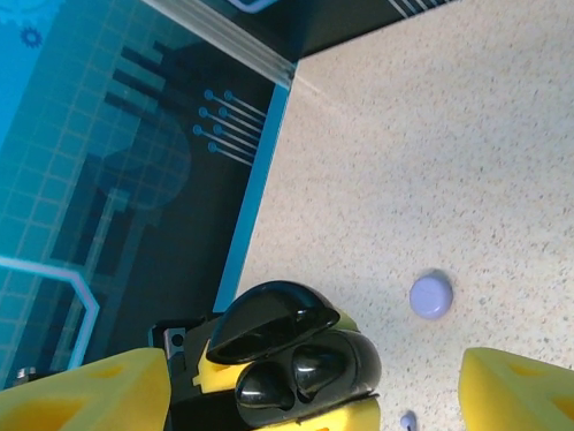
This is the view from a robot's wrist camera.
(1) Which is at less depth: the open black case at (x=275, y=319) or the surface at (x=362, y=12)? Use a full sentence.
Solution: Of the open black case at (x=275, y=319) and the surface at (x=362, y=12), the camera is closer to the open black case at (x=275, y=319).
(2) How far do you reckon the surface at (x=280, y=73) is from the open black case at (x=275, y=319)? Use a full sentence.
Solution: Measured in 3D, the distance from the surface at (x=280, y=73) to the open black case at (x=275, y=319) is 86.6 cm.
(3) I want to know how far the surface at (x=124, y=345) is from the camera. Use a full sentence.
Solution: The distance from the camera to the surface at (x=124, y=345) is 78.0 cm.
(4) Identify whichever of the surface at (x=567, y=116) and the surface at (x=280, y=73) lies farther from the camera. Use a full sentence.
Solution: When the surface at (x=567, y=116) and the surface at (x=280, y=73) are compared by camera distance, the farther is the surface at (x=280, y=73).
(5) How far off is the surface at (x=182, y=110) from whoever took this picture? Use a full sentence.
Solution: From the look of it, the surface at (x=182, y=110) is 83.4 cm from the camera.
(6) The surface at (x=148, y=45) — depth? Use a full sentence.
Solution: The distance between the camera and the surface at (x=148, y=45) comes out to 79.4 cm.
